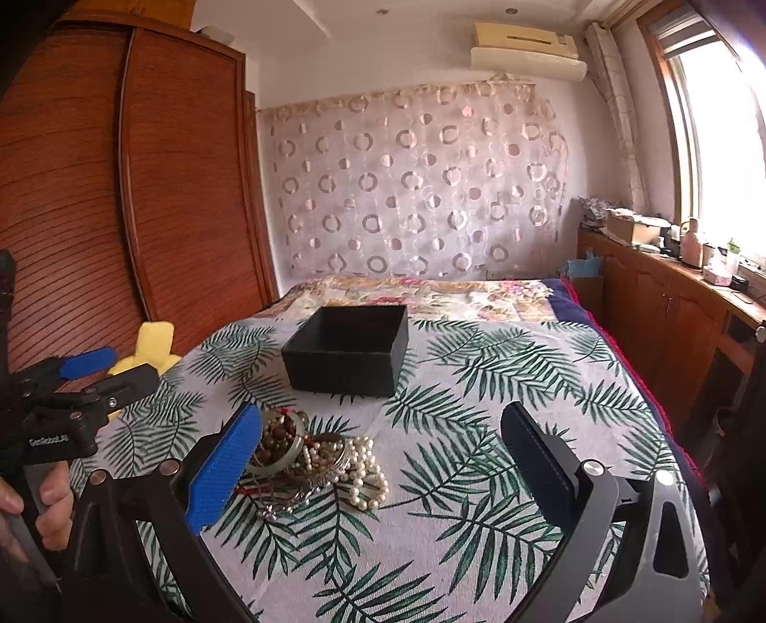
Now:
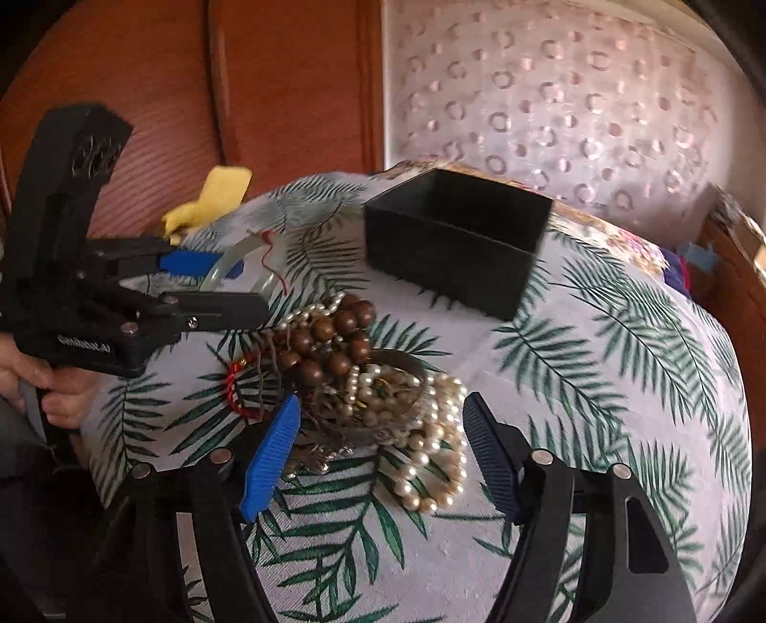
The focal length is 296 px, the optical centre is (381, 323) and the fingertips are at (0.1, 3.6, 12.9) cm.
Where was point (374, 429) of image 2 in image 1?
[325, 471]
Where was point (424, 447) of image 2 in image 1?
[357, 475]
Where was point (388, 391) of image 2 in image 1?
[328, 454]
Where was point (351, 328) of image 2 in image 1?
[295, 428]
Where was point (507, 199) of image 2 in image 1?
[372, 319]
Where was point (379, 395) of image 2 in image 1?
[323, 457]
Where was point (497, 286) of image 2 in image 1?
[377, 379]
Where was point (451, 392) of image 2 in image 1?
[363, 444]
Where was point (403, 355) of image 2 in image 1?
[331, 434]
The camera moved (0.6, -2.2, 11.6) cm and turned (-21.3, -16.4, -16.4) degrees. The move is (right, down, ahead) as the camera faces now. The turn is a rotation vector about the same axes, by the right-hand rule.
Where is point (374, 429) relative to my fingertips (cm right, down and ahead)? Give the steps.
In image 1: (325, 471)
Lens distortion: too large to triangulate
Estimated depth ≈ 12.1 cm
Right of the camera ≈ -0.3 cm
Down from the camera ≈ 4.5 cm
Offset = (right, down, depth) − fingertips = (-0.3, 4.5, 12.1) − (0.1, 3.6, 12.9) = (-0.4, 0.9, -0.8) cm
Between the fingers? yes
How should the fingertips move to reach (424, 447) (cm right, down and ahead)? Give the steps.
In image 1: (357, 475)
Lens distortion: too large to triangulate
Estimated depth ≈ 12.4 cm
Right of the camera ≈ 1.9 cm
Down from the camera ≈ 5.6 cm
Offset = (right, down, depth) − fingertips = (1.9, 5.6, 12.4) − (0.1, 3.6, 12.9) = (1.8, 2.0, -0.5) cm
Between the fingers? maybe
